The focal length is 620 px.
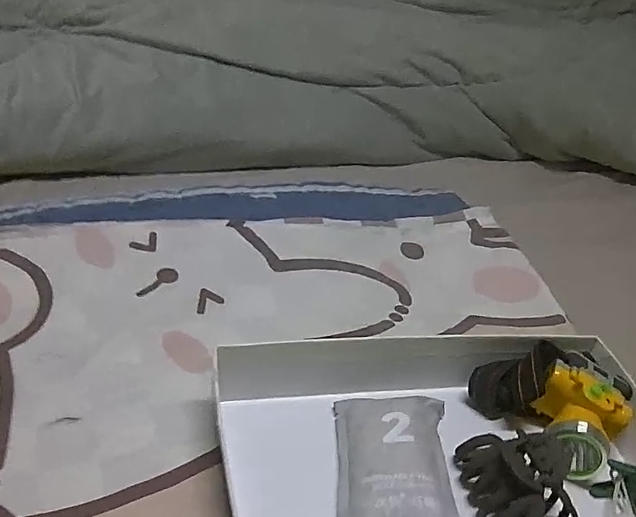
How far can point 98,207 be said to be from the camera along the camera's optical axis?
1.930 feet

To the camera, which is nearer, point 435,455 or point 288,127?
point 435,455

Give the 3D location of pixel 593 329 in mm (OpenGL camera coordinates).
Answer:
(283, -62, -599)

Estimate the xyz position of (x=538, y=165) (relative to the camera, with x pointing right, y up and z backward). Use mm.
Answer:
(337, 158, -933)

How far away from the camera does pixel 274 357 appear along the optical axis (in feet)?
1.368

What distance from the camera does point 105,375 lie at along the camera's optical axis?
0.422 metres

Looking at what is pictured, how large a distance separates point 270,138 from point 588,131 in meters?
0.498

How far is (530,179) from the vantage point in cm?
87.8

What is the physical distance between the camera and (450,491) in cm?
36.3

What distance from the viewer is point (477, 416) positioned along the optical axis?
0.450 metres

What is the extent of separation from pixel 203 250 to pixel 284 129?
10.37 inches

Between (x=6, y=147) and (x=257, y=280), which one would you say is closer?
(x=257, y=280)

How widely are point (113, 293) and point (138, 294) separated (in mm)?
20

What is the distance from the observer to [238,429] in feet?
1.326

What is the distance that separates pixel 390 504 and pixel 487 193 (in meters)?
0.545

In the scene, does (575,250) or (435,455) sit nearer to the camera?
(435,455)

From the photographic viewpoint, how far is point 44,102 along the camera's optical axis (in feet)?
2.118

